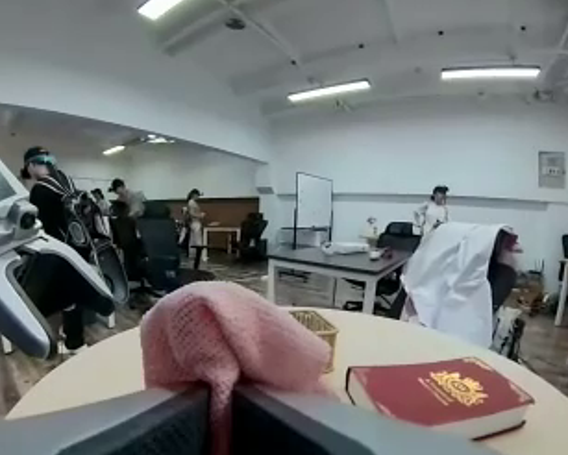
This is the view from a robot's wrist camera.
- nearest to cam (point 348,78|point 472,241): point 472,241
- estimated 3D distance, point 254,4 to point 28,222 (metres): 3.69
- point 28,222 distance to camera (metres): 0.19
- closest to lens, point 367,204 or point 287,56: point 287,56
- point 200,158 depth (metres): 5.57
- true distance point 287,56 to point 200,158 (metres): 2.69
